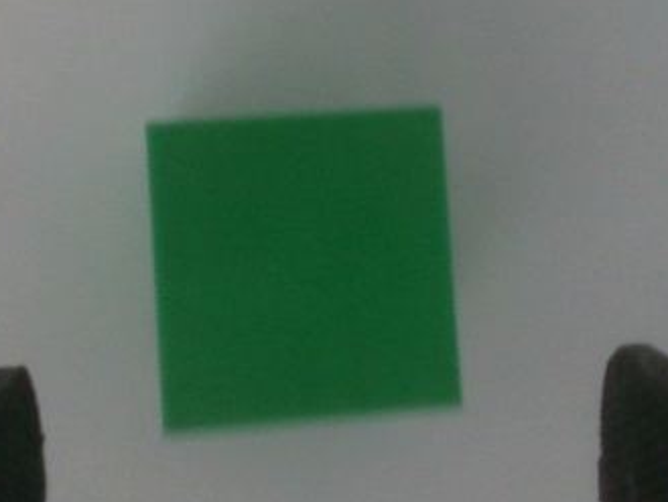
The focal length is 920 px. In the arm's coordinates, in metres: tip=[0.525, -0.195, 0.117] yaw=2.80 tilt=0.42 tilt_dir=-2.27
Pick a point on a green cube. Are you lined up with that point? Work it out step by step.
Green cube: pixel (301, 267)
Spot straight below the gripper: (293, 385)
Error right in the picture ≈ 0.002 m
Error up in the picture ≈ 0.020 m
Picture right, in the arm's axes = (cos(yaw), sin(yaw)) = (cos(2.80), sin(2.80)) = (-0.942, 0.335)
Picture up, in the arm's axes = (-sin(yaw), cos(yaw)) = (-0.335, -0.942)
Move = error right · picture right + error up · picture up = 0.002 · (-0.942, 0.335) + 0.020 · (-0.335, -0.942) = (-0.009, -0.018) m
Goal = tip + move = (0.525, -0.195) + (-0.009, -0.018) = (0.516, -0.213) m
Length of the move = √((-0.009)² + (-0.018)²) = 0.02012 m
Lined up (within 0.02 m)? 0.02012 ≥ 0.02, so no
